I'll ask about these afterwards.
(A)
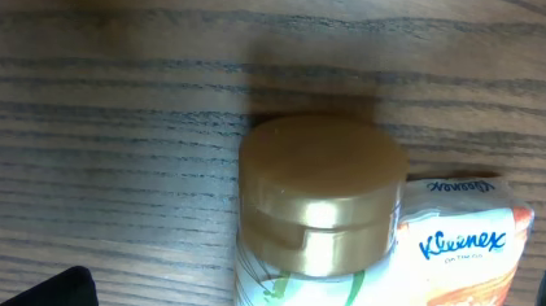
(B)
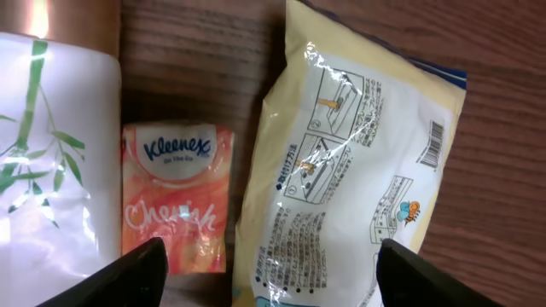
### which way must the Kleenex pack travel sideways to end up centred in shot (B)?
Right.

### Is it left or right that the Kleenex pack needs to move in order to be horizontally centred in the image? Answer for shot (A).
Left.

